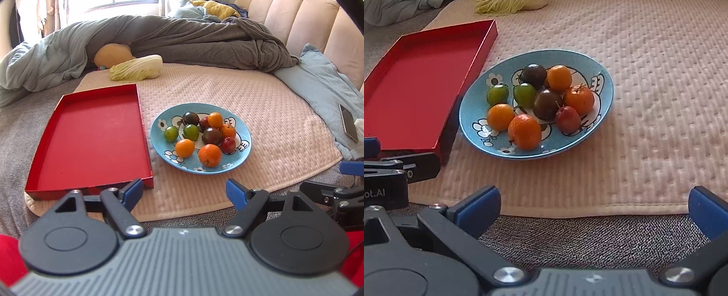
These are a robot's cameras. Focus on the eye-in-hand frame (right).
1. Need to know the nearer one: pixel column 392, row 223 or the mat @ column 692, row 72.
pixel column 392, row 223
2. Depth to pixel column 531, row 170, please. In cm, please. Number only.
33.4
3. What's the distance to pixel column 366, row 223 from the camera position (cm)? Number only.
7.6
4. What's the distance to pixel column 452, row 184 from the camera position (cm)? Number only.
34.5
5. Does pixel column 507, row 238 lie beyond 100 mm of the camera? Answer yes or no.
yes
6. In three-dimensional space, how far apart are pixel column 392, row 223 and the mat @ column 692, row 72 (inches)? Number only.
16.5
